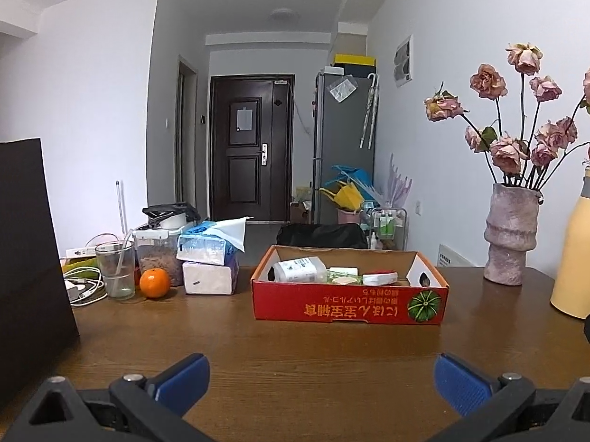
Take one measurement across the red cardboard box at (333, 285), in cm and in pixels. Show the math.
Actual size ≈ 32.7 cm
Opposite edges: (251, 282), (448, 290)
Apparent size = √((448 − 251)² + (290 − 282)²) = 197 px
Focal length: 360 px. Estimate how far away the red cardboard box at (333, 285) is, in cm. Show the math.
Distance from the camera = focal length × actual size ÷ apparent size = 360 × 32.7 ÷ 197 = 59.8 cm
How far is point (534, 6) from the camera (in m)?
0.808
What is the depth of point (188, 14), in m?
2.956
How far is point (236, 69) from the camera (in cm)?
427.9
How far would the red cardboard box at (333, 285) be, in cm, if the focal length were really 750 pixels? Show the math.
Distance from the camera = focal length × actual size ÷ apparent size = 750 × 32.7 ÷ 197 = 124.5 cm
